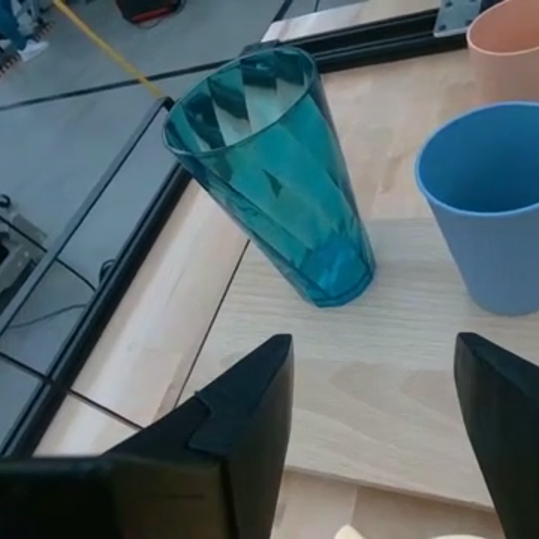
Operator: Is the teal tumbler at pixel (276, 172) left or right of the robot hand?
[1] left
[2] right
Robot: [1]
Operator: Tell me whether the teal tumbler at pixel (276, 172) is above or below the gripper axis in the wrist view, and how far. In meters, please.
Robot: Up: 0.020 metres
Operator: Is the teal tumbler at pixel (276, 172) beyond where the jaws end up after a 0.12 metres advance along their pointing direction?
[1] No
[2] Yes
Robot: [2]
